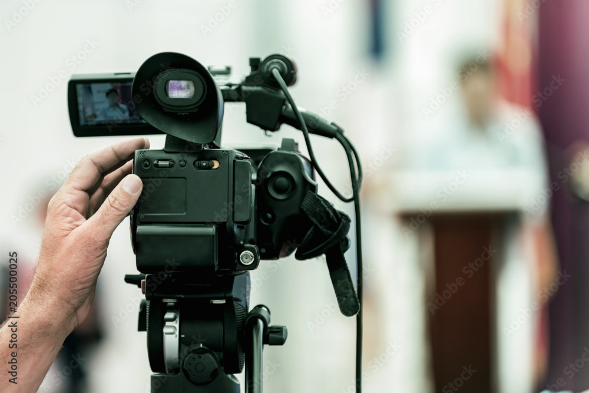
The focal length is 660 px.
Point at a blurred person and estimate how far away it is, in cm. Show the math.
Pixel: (505, 151)
Endpoints: (470, 59), (543, 375)
Size in pixels = sqrt((543 - 470)^2 + (375 - 59)^2) = 324 px
Actual size ≈ 105.0 cm
Distance = focal length * actual size / size in pixels = 660 * 105.0 / 324 = 213.9 cm
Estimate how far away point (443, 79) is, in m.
2.12
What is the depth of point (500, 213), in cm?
211.3
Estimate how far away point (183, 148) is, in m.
0.88
